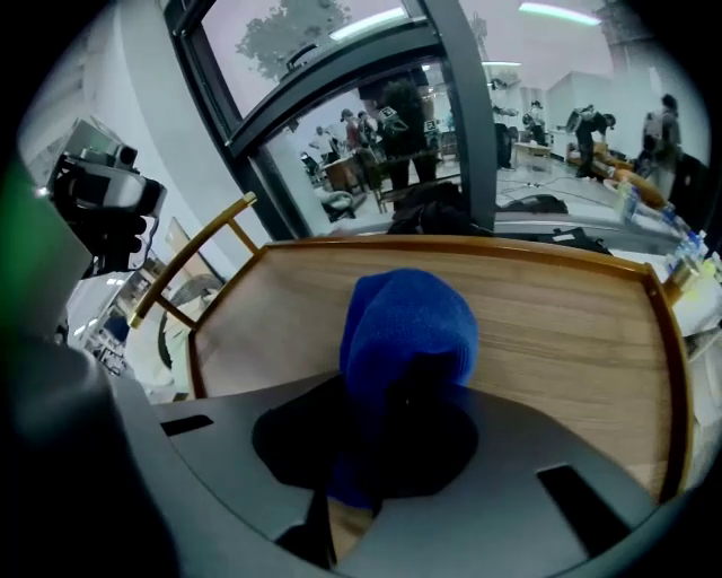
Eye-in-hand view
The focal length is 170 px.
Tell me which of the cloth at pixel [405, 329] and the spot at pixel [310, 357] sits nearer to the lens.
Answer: The cloth at pixel [405, 329] is in front.
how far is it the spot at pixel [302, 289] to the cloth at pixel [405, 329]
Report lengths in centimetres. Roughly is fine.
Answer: It comes to 17 centimetres.
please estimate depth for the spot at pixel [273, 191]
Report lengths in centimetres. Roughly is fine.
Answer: Somewhere near 76 centimetres.
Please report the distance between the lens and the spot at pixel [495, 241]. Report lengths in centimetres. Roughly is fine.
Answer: 13 centimetres.
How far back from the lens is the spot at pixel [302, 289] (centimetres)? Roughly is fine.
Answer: Depth: 21 centimetres.
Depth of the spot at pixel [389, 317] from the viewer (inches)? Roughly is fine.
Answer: 3 inches.
